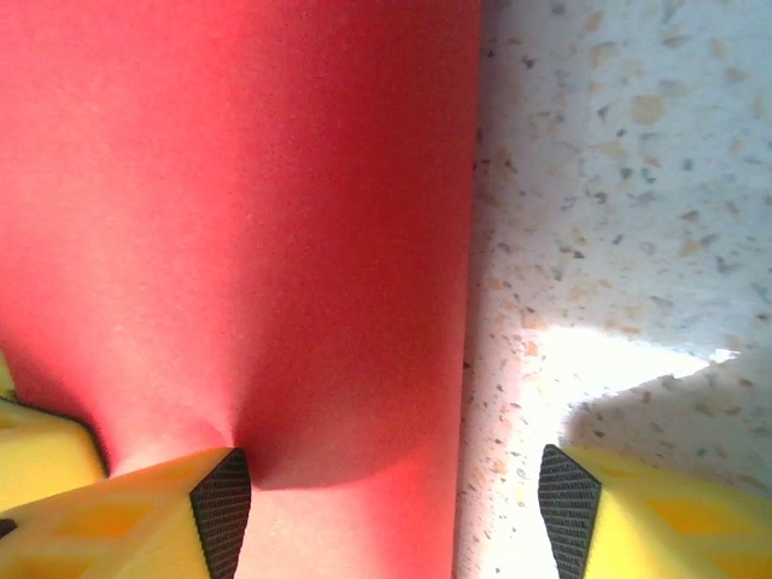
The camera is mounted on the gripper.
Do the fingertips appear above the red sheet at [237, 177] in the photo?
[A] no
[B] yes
A
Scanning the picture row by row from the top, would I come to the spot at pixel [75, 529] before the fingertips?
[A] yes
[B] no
B
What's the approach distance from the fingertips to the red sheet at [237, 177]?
0.5 centimeters
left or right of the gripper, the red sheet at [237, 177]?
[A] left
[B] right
A
